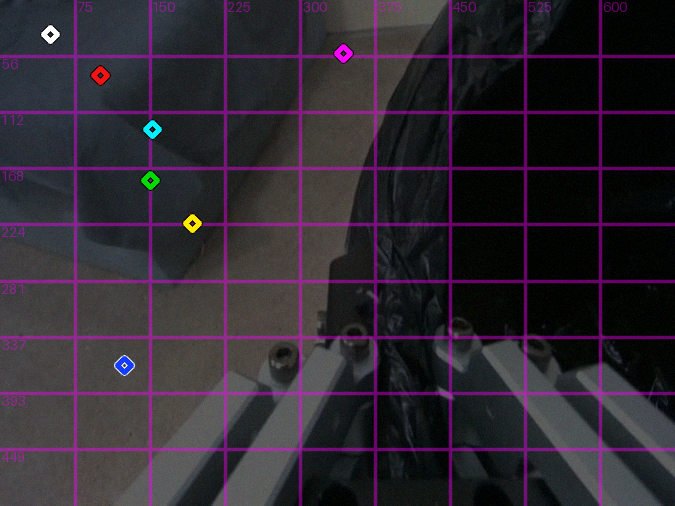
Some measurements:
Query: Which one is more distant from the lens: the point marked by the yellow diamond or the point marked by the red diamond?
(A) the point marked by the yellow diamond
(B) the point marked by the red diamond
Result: A
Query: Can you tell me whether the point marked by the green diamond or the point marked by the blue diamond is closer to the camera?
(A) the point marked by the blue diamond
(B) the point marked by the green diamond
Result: B
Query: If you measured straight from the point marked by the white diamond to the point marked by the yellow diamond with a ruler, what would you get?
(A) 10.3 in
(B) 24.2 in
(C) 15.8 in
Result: C
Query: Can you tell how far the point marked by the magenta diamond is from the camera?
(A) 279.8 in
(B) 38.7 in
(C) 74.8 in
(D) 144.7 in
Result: B
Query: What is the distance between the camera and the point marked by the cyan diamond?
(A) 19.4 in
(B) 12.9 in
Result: A
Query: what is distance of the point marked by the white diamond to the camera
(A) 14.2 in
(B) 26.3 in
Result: B
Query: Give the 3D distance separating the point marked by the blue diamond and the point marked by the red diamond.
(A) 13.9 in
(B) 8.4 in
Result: A
